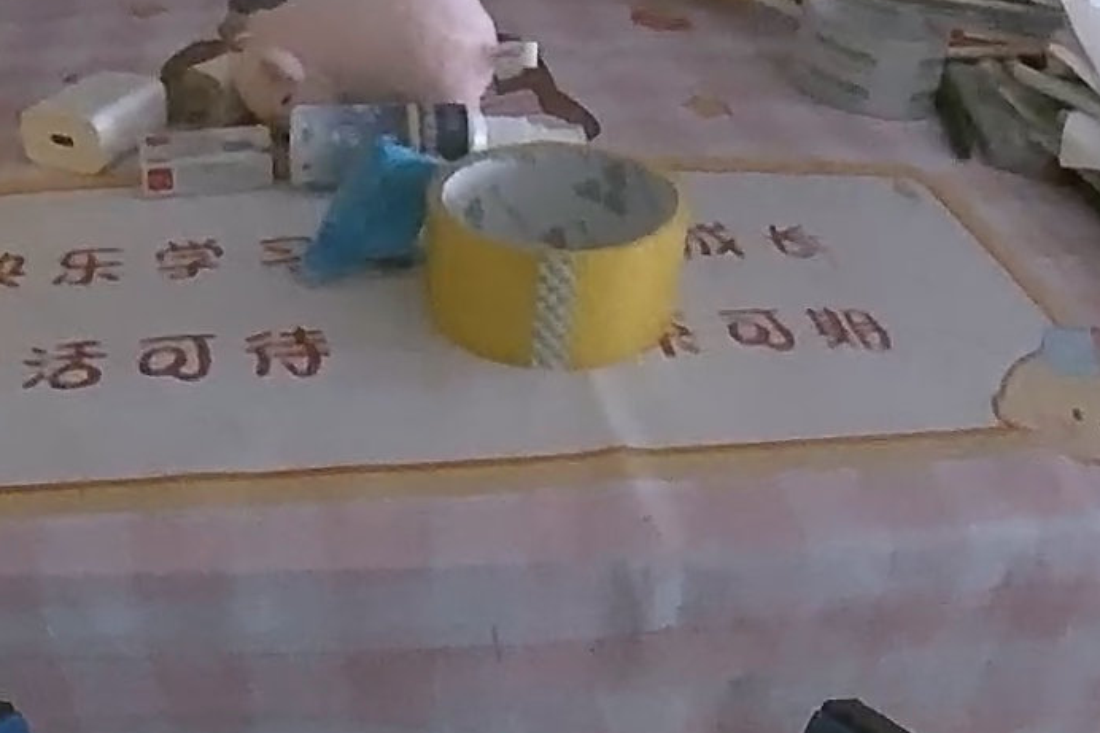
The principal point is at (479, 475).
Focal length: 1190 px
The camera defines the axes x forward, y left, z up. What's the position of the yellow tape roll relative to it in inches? 14.3, -1.4, 1.6
